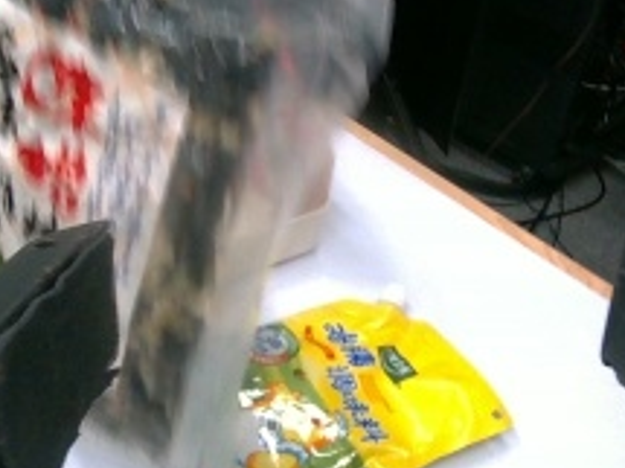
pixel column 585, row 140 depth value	186.7 centimetres
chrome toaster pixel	not in view
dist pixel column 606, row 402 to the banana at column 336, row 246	not in view
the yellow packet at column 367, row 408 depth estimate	40.1 centimetres
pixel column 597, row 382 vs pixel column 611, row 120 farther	pixel column 611, row 120
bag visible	YES
